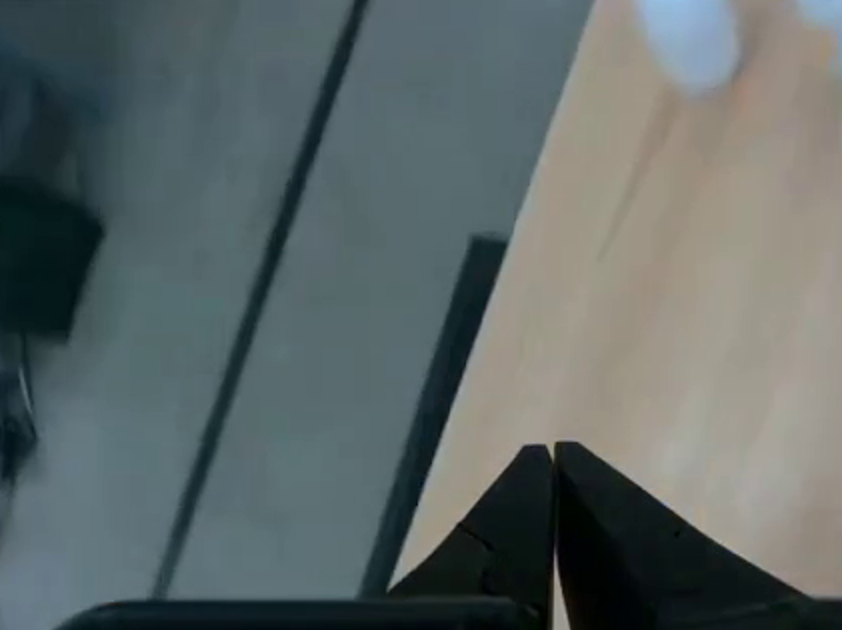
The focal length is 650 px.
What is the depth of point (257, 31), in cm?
207.6
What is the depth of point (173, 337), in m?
1.98
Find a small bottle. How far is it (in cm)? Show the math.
Pixel: (675, 37)
Endpoints: (651, 45), (739, 45)
Size in the image = 739 - 651 = 88 px
Real size ≈ 3.5 cm
Distance from the camera = focal length * real size / size in the image = 650 * 3.5 / 88 = 25.9 cm
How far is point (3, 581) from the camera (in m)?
2.19
